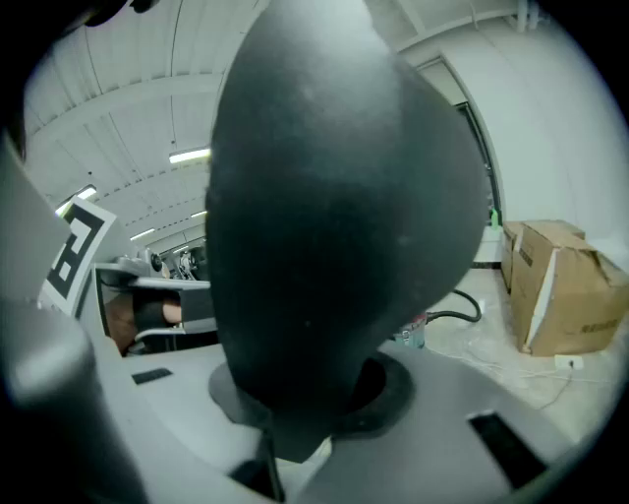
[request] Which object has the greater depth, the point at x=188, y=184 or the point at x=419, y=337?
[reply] the point at x=188, y=184
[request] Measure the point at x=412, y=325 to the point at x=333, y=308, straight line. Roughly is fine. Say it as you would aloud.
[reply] eighty-eight centimetres
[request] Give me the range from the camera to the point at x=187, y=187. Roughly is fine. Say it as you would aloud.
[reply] two hundred seventy-six centimetres
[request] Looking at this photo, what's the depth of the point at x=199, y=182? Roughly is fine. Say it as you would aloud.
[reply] two hundred eighty-nine centimetres
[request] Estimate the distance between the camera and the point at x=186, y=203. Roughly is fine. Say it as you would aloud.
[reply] three hundred thirty-five centimetres
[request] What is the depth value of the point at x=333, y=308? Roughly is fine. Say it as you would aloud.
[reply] five centimetres
